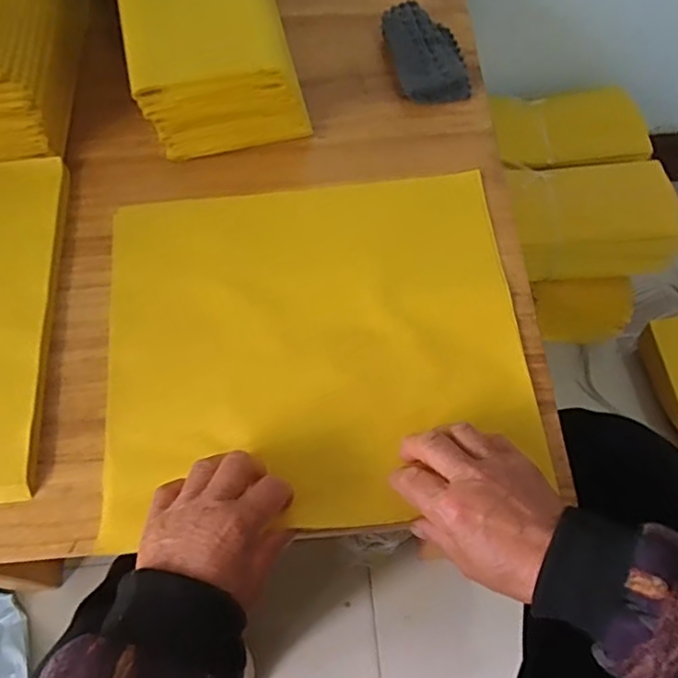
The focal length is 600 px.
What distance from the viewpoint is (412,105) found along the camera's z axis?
0.58 metres

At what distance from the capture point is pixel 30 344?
1.576 ft

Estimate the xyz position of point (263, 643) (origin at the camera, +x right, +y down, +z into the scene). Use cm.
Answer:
(-9.9, 40.0, 76.6)

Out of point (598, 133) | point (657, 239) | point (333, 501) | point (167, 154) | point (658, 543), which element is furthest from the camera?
point (598, 133)

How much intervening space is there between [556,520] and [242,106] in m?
0.41

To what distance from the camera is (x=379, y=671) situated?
2.488 feet

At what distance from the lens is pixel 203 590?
32.5 centimetres

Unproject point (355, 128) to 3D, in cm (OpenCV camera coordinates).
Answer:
(1.6, -19.7, 57.7)

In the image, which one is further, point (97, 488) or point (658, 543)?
point (97, 488)

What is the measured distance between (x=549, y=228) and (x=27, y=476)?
0.67 m

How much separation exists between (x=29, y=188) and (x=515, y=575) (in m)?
0.50

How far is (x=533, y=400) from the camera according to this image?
0.43m

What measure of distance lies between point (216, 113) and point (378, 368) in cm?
25.5

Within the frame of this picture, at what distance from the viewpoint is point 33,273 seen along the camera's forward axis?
511 mm

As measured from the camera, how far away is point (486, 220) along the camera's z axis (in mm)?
512

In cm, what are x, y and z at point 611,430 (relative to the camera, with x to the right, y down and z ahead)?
(22.1, 7.4, 47.1)

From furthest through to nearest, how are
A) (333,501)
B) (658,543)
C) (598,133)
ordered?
(598,133) > (333,501) > (658,543)

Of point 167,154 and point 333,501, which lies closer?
point 333,501

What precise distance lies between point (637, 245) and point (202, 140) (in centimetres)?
56.3

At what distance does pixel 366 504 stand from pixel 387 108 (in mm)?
380

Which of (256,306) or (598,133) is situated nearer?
(256,306)

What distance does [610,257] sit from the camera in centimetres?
79.2

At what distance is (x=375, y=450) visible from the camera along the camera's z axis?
0.43m
